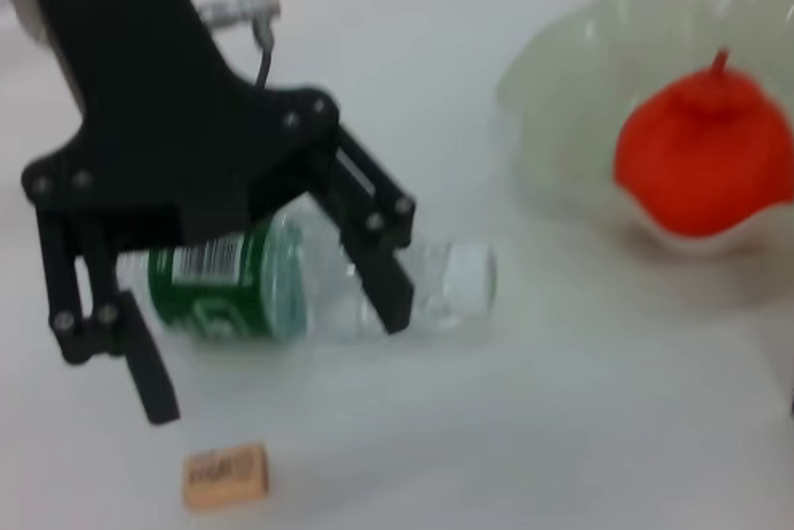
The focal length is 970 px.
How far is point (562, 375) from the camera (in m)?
0.419
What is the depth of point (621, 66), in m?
0.541
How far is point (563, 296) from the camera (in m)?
0.454
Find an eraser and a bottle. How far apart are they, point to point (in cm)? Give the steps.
Eraser: pixel (222, 477), depth ≈ 39.0 cm
Bottle: pixel (278, 283), depth ≈ 42.3 cm
Difference across the image ≈ 7.9 cm
Depth difference = 42.3 - 39.0 = 3.3 cm
Total distance = √(difference across the image² + depth difference²) = √(7.9² + 3.3²) = 8.6 cm
